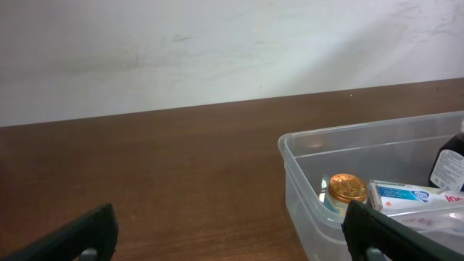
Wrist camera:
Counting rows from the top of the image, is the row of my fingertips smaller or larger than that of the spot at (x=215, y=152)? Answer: larger
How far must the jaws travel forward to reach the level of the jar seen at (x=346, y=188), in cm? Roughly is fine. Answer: 14 cm
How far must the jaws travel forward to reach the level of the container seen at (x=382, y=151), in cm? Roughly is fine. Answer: 20 cm
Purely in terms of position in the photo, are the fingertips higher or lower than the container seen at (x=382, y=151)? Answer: lower
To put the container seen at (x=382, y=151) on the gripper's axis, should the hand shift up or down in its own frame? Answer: down
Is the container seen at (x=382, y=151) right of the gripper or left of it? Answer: right
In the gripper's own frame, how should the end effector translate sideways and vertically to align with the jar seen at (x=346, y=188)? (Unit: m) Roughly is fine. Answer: right 0.13 m / down 0.10 m
